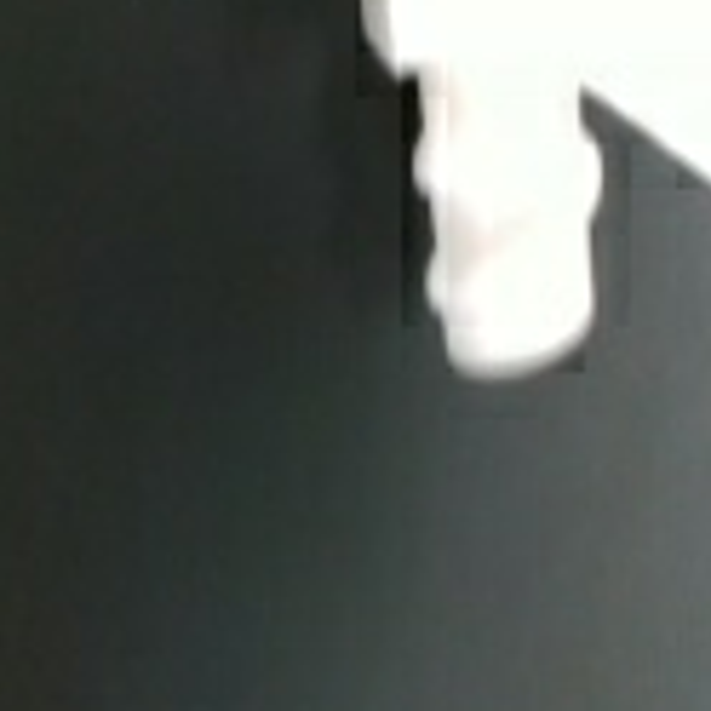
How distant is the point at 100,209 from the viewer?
139mm

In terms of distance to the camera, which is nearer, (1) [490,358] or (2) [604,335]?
(1) [490,358]

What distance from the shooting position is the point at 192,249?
0.141 m

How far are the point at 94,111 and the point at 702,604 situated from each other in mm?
110

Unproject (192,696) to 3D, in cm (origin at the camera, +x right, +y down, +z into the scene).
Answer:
(-2.8, 3.3, 15.2)

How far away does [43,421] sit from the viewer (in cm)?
14.2

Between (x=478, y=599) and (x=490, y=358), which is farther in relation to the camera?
(x=478, y=599)

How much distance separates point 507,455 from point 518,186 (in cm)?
3.5

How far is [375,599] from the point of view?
153mm

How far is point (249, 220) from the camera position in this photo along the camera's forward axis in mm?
141

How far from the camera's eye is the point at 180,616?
0.490 ft

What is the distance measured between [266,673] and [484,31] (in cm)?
7.1

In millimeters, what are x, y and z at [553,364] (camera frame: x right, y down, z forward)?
(32, 1, 150)

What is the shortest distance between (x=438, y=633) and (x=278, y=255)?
4.6cm

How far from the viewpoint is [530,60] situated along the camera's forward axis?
0.123 m

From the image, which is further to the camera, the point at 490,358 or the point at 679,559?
the point at 679,559

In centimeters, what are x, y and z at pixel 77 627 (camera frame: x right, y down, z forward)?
(-4.7, 2.6, 14.8)

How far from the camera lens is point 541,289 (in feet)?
0.416

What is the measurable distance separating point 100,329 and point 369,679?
0.056 m

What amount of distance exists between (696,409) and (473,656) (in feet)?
0.140

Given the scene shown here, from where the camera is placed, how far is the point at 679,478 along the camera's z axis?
0.155m
